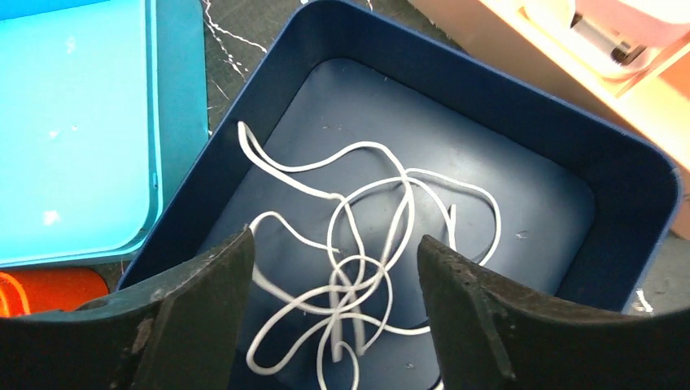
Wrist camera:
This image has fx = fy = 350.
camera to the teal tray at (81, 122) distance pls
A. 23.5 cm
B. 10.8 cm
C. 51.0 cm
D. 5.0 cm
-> A. 23.5 cm
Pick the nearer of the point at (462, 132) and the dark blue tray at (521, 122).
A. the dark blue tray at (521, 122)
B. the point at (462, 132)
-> A. the dark blue tray at (521, 122)
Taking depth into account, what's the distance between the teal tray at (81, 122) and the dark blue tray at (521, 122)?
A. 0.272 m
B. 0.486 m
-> A. 0.272 m
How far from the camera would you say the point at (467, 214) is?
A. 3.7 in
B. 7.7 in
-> B. 7.7 in
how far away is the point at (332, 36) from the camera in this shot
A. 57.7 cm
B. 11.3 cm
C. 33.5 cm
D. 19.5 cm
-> D. 19.5 cm
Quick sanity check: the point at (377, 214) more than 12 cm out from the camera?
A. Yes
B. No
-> A. Yes
